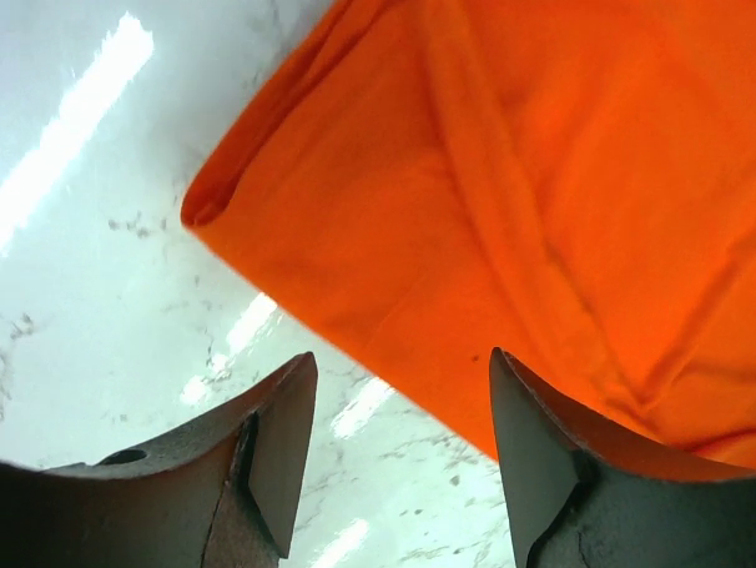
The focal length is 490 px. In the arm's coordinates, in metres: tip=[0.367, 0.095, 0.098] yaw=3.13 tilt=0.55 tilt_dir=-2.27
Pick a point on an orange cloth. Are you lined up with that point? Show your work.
Orange cloth: pixel (555, 181)
Spot straight below the gripper: (334, 263)
Gap right in the picture ~ 0.115 m
Gap up in the picture ~ 0.027 m
Picture right, in the arm's axes = (cos(yaw), sin(yaw)) = (cos(3.13), sin(3.13)) = (-1.000, 0.012)
Picture up, in the arm's axes = (-sin(yaw), cos(yaw)) = (-0.012, -1.000)
Move = gap right * picture right + gap up * picture up = 0.115 * (-1.000, 0.012) + 0.027 * (-0.012, -1.000) = (-0.115, -0.026) m
New position = tip + move = (0.367, 0.095) + (-0.115, -0.026) = (0.252, 0.069) m
Length of the move = sqrt((-0.115)**2 + (-0.026)**2) = 0.118 m
Lined up (within 0.02 m)? 0.118 >= 0.02, so no
